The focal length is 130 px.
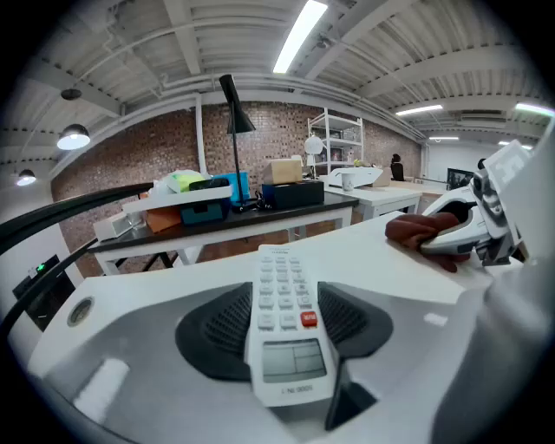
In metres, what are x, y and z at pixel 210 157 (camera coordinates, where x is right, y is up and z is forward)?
(-1.269, 1.116, 2.067)

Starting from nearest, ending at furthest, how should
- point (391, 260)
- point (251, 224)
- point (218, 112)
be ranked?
1. point (391, 260)
2. point (251, 224)
3. point (218, 112)

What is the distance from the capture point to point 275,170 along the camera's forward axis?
44.3cm

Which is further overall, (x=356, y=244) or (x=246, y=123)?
(x=246, y=123)

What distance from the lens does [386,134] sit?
10.260ft

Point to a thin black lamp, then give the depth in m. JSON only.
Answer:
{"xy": [238, 107], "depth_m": 0.407}

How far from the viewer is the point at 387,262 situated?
0.472ft

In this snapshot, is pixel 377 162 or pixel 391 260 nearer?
pixel 391 260

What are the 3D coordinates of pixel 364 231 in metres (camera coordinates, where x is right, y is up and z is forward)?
(0.162, -0.024, 0.230)

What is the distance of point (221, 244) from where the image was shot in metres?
1.751

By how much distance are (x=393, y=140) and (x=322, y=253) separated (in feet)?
18.462

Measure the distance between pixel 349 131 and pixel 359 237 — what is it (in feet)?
11.598

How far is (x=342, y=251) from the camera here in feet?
0.601

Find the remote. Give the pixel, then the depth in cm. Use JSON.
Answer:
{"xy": [279, 282], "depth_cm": 9.4}

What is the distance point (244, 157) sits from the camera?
7.367ft

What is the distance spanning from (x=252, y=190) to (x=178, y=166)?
1484mm

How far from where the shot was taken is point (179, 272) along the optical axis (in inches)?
6.04

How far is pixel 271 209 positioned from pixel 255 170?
2.171 m

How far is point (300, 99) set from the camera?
6.979 feet
